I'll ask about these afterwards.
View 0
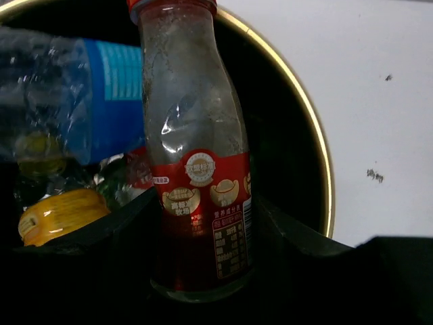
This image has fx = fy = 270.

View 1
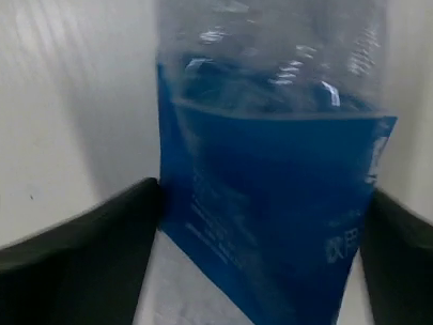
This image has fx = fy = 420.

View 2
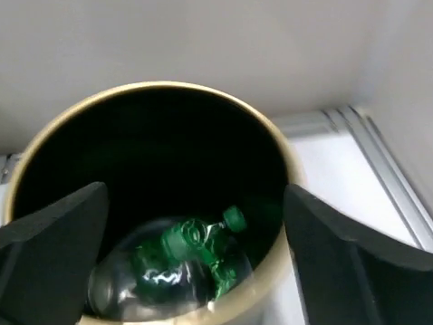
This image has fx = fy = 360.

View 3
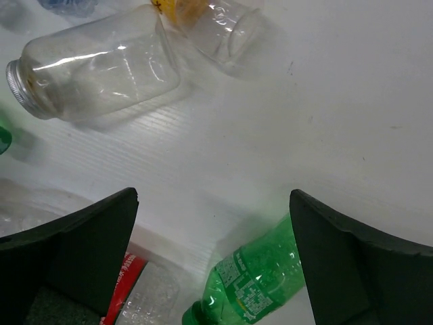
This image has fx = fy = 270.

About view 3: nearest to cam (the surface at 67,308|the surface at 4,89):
the surface at 67,308
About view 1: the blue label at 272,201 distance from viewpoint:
10 cm
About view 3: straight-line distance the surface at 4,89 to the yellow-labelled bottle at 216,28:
22 cm
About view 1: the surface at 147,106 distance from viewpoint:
15 cm
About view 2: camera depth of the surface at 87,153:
33 cm
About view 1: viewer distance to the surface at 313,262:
11 cm
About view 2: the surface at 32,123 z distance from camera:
60 cm
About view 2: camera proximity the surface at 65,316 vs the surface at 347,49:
the surface at 65,316
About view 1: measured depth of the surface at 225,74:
13 cm
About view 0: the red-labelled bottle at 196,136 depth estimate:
10 cm
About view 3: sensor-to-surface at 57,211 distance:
27 cm
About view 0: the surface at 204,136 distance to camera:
10 cm
